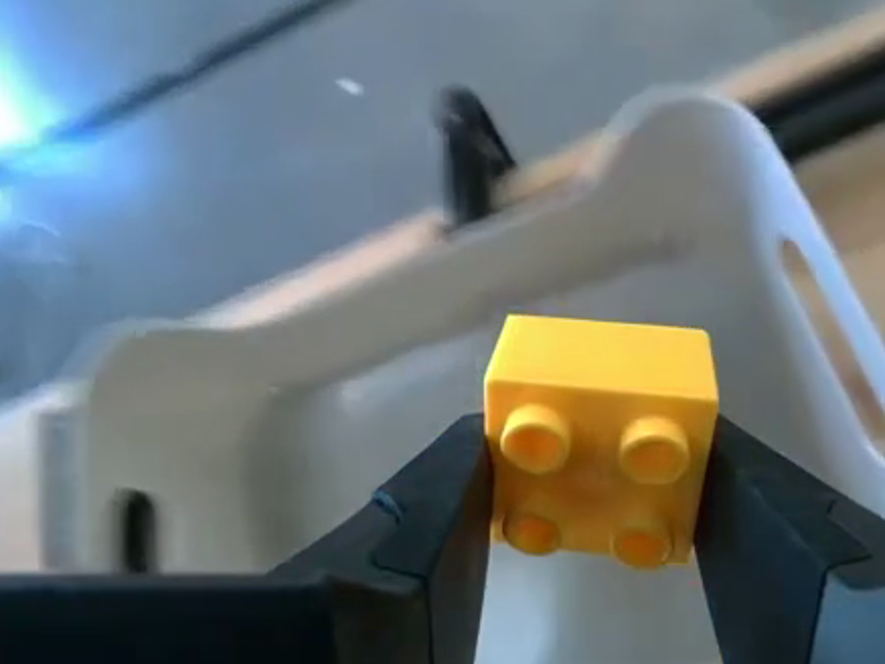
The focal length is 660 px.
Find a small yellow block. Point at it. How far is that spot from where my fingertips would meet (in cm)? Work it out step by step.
Where the fingertips would meet: pixel (590, 450), depth ≈ 11.0 cm
Small yellow block: pixel (598, 387), depth ≈ 8.8 cm
Ahead = object depth − fingertip depth = 8.8 − 11.0 = -2.2 cm
Right of the fingertips ≈ -0.1 cm
Down from the fingertips ≈ -1.2 cm
Total distance = √(ahead² + right² + down²) = √((-2.2)² + (-0.1)² + (-1.2)²) = 2.5 cm
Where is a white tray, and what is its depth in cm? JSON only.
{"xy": [252, 422], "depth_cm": 24.2}
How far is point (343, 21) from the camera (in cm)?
161.0
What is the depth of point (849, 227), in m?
0.221
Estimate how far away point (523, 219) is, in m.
0.186
